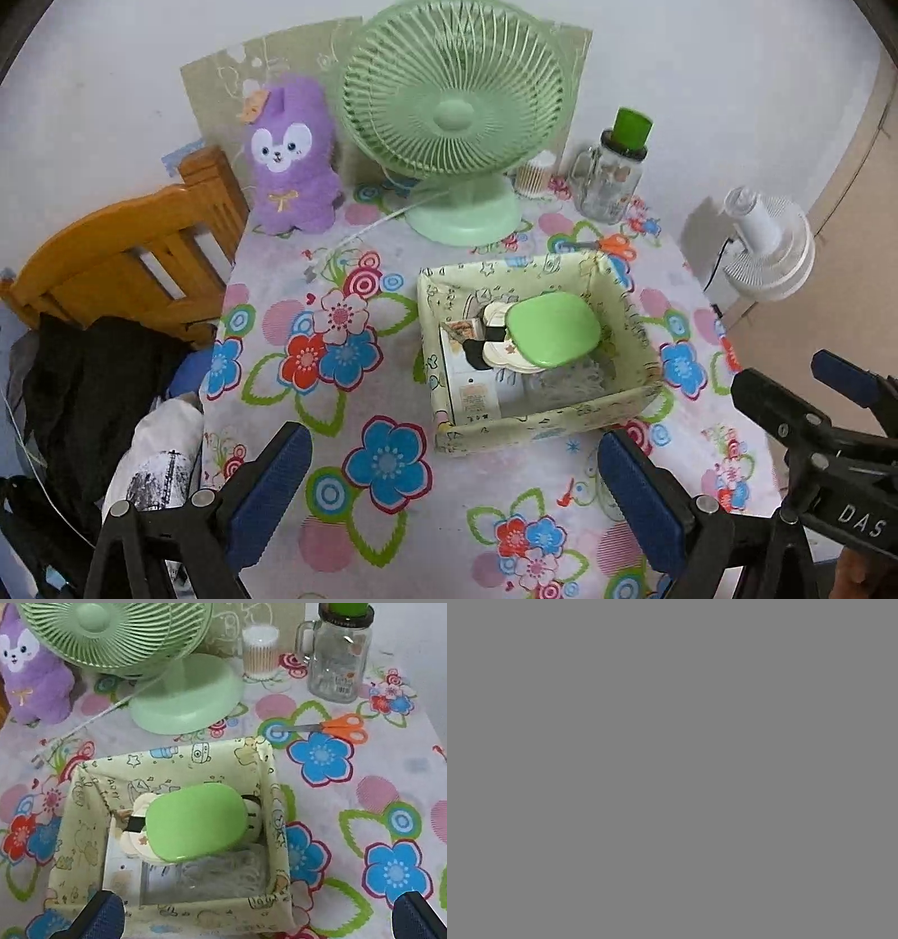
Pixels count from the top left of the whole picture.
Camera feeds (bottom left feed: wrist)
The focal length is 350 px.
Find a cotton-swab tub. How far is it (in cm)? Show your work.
Location: (260, 651)
Opposite edges: (242, 651), (278, 651)
Span in pixels = 278 - 242 = 36 px
True span: about 5.1 cm
Distance = focal length * true span / span in pixels = 350 * 5.1 / 36 = 49.6 cm
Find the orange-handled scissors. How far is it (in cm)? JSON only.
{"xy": [331, 728], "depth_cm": 45.4}
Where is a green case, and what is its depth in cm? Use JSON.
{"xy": [198, 828], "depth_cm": 29.8}
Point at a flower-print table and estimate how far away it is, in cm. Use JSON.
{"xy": [402, 807], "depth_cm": 38.3}
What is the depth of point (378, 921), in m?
0.31
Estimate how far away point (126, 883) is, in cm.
31.6
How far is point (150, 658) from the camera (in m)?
0.33
